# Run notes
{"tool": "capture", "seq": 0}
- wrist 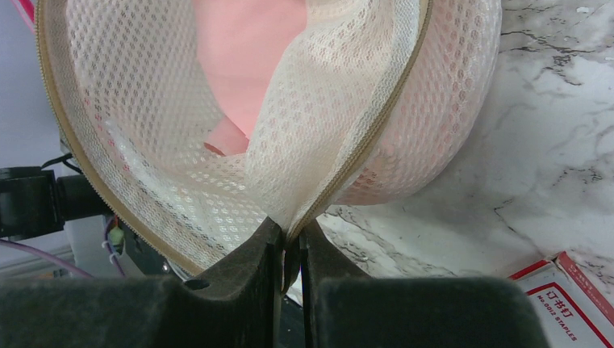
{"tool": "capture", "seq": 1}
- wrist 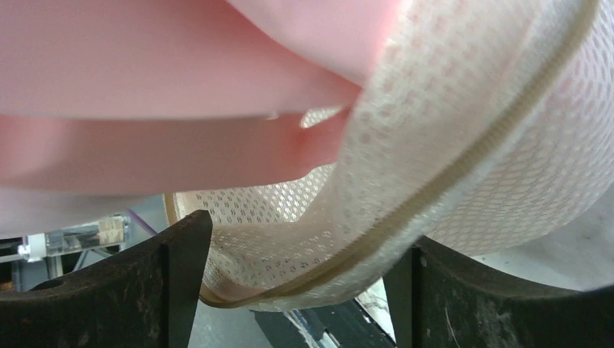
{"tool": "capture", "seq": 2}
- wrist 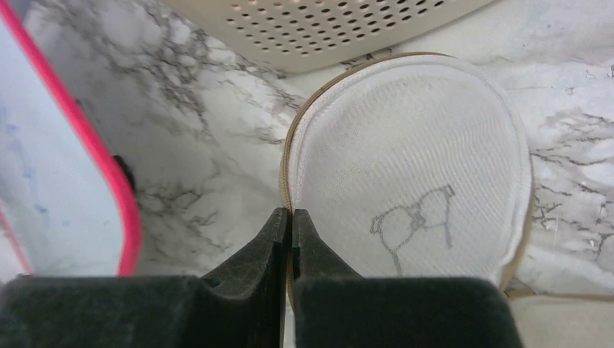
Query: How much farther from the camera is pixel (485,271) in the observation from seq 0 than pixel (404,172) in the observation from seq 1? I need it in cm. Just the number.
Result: 7.1
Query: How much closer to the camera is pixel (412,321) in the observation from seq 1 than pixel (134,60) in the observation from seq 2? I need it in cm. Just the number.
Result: 28.1
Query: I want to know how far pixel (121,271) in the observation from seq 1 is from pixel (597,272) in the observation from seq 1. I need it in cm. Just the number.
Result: 17.4
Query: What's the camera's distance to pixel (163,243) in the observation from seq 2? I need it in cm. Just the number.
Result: 33.3
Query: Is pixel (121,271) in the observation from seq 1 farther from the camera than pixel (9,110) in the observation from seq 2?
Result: Nope.
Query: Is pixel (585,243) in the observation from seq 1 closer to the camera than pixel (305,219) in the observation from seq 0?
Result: Nope.
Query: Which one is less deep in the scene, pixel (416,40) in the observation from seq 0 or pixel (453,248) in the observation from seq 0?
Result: pixel (416,40) in the observation from seq 0
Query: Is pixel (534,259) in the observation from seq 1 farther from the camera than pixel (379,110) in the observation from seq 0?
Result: Yep.
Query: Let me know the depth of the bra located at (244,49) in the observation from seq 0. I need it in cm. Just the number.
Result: 18.0
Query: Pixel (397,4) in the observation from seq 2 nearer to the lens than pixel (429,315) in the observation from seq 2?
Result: Nope.
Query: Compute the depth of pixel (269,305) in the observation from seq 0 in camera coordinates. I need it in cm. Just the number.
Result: 8.5
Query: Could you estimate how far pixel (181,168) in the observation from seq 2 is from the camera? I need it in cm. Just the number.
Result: 33.5
